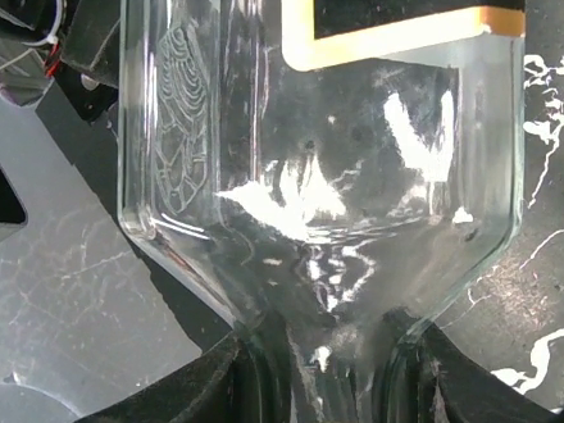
> Please tell me the depth of the point at <494, 283> as seen from the camera.
34.4 cm
> between the point at <32, 191> and the point at <335, 422> which is further from camera
the point at <32, 191>
> The point at <46, 241> — depth?
56.5 cm
> How much larger is the depth of the point at <80, 345> than that of the point at <260, 101>?
46.7 cm
> Please verify whether the lens is less than 20 cm from the point at <109, 181>. Answer yes or no.
no
> How far apart, point to point, are the point at <32, 191> and the point at <494, 283>?
43.5 cm
> Report the point-to-point distance between the point at <335, 422> and the point at <109, 181>.
44.0 cm
